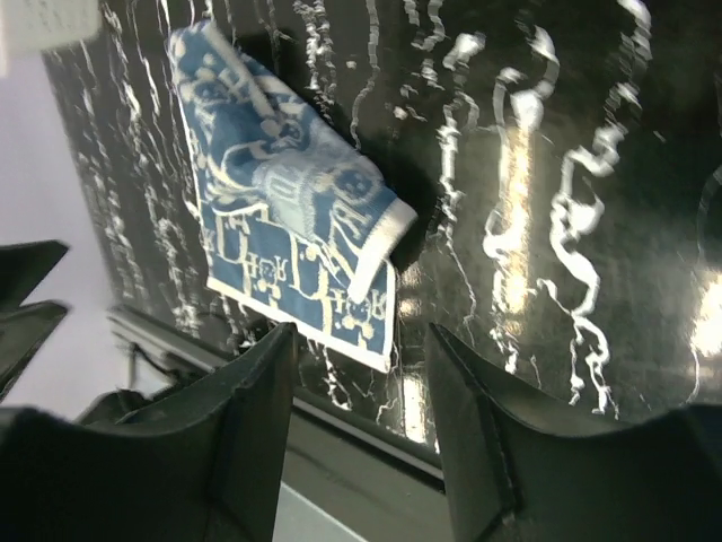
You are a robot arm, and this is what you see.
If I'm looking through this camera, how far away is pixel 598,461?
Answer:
About 0.046 metres.
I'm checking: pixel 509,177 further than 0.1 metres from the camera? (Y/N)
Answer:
Y.
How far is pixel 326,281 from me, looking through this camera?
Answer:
About 0.365 metres.
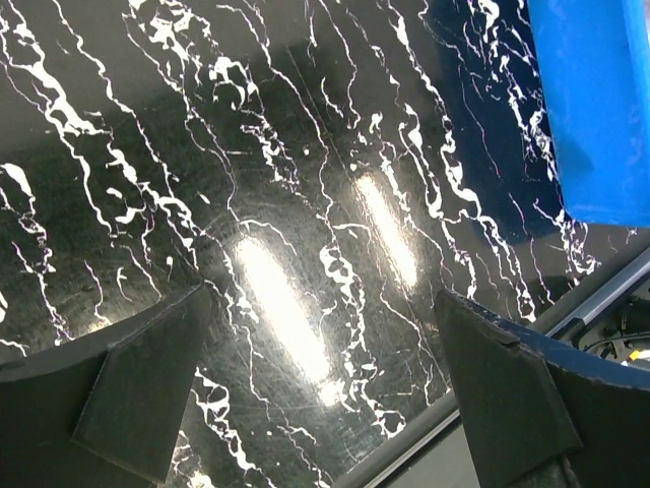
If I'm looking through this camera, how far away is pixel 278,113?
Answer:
About 0.360 metres.
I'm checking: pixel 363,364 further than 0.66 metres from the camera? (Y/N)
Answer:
N.
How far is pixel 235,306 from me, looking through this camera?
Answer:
About 0.344 metres.
